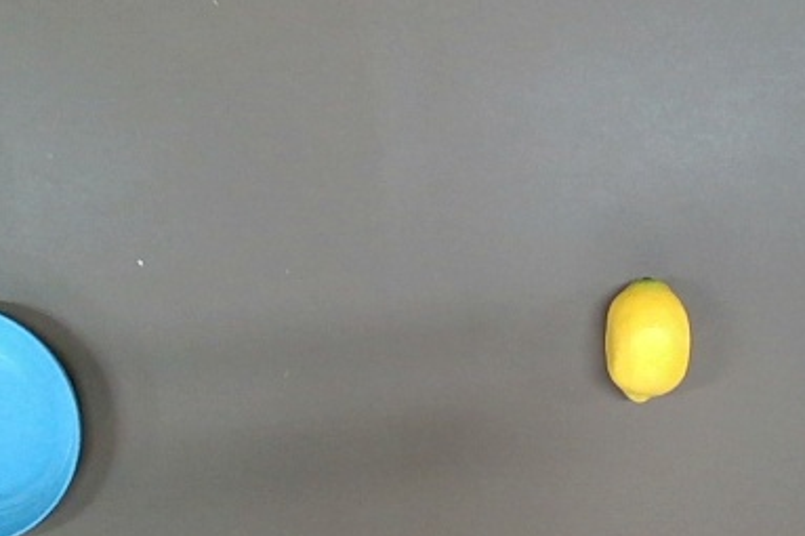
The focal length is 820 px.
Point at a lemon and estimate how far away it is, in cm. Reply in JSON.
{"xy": [650, 318], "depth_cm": 57.7}
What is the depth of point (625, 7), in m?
0.609
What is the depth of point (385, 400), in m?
0.649
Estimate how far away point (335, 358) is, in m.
0.646
